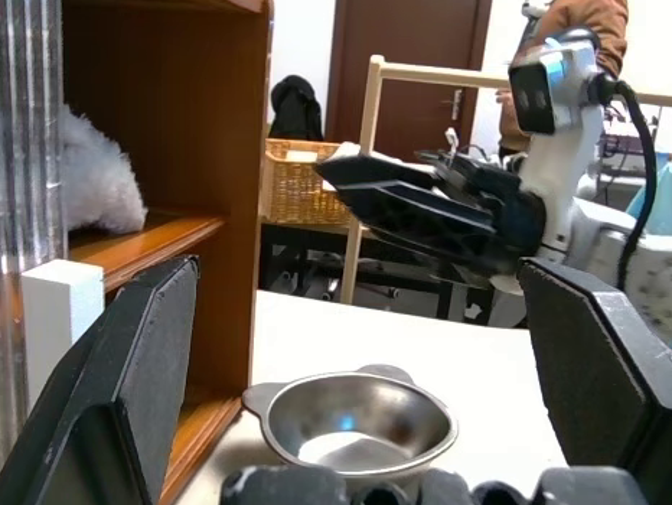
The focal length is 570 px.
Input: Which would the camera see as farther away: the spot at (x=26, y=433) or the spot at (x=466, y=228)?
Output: spot at (x=466, y=228)
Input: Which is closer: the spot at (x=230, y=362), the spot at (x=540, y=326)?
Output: spot at (x=540, y=326)
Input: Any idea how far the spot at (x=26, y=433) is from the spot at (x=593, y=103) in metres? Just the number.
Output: 0.288
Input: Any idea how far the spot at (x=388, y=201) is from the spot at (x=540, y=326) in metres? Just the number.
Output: 0.210
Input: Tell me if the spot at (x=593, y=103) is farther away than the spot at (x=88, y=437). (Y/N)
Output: Y
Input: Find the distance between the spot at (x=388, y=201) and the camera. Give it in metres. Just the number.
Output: 0.309
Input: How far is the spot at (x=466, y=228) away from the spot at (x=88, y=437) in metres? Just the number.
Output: 0.255
